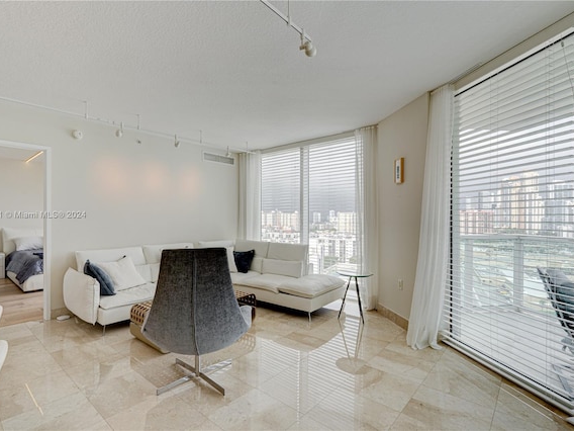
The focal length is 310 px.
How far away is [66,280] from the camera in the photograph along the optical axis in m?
3.73

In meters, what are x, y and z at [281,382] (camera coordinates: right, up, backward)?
(-0.05, -1.33, -2.44)

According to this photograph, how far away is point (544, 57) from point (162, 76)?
3.06m

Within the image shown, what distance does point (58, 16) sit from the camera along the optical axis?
196 centimetres

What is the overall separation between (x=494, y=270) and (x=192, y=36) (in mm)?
3046

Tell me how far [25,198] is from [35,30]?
5.66 metres

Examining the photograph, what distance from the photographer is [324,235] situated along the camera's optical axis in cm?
521

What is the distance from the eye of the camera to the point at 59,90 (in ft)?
10.1

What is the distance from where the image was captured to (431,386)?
2.40 m

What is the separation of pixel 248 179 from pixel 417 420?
479 cm

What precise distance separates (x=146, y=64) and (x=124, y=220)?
2653mm

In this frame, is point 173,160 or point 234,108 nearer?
point 234,108

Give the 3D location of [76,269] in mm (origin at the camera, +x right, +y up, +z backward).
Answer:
(-2787, -715, -3997)

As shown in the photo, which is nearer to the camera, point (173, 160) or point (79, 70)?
point (79, 70)

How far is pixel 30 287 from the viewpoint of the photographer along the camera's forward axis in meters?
5.02

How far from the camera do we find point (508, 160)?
8.22 feet

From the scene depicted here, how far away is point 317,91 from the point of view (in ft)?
10.5

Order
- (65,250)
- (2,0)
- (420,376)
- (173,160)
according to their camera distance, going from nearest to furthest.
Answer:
(2,0)
(420,376)
(65,250)
(173,160)

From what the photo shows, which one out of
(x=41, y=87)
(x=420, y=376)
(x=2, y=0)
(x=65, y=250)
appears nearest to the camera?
(x=2, y=0)

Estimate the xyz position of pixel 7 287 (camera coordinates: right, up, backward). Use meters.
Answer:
(-4.99, -1.29, -5.37)

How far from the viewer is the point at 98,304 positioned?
3373mm

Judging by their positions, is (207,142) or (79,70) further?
(207,142)

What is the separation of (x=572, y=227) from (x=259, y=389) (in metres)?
2.47
